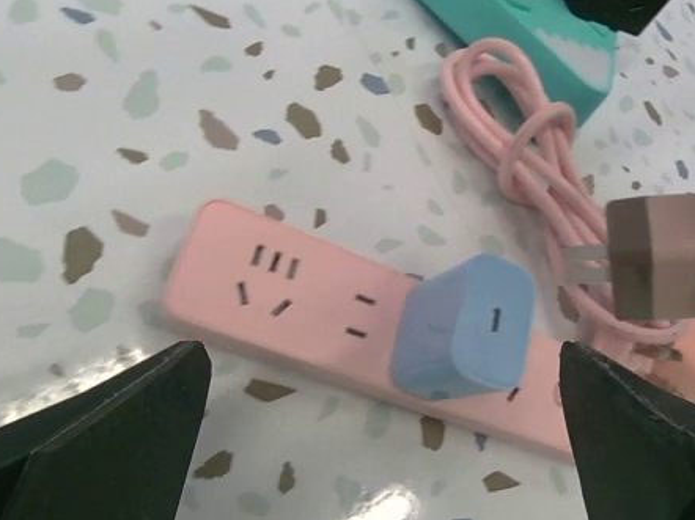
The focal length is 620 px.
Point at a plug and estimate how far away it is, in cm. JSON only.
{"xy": [681, 253], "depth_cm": 18.6}
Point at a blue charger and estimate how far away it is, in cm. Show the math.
Position in the image: (464, 327)
Edges: (452, 397), (477, 256)
Apparent size = √((477 - 452)² + (397 - 256)²) = 143 px
Real size ≈ 4.7 cm
Depth = focal length · real size / apparent size = 620 · 4.7 / 143 = 20.4 cm
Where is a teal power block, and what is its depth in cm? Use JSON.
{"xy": [508, 5], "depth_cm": 32.0}
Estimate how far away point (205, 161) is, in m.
0.242
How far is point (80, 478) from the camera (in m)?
0.089
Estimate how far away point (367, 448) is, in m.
0.231
